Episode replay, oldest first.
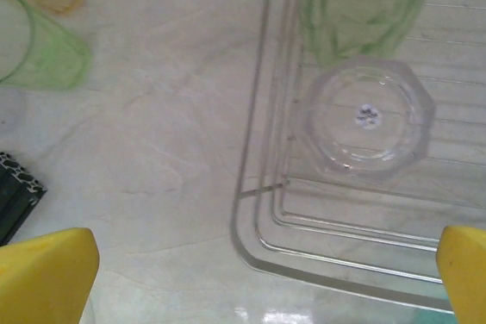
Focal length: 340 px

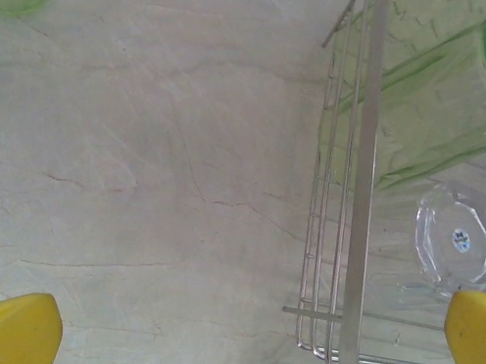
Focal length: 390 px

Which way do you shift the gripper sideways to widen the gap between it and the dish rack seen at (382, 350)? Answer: left
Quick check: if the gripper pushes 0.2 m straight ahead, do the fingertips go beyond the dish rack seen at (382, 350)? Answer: yes
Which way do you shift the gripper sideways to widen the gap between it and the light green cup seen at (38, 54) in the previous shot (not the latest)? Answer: right
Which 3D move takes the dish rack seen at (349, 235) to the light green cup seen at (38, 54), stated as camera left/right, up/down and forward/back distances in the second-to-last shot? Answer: 0.239 m to the left, 0.143 m up, 0.023 m back
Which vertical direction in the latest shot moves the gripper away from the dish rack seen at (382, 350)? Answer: up
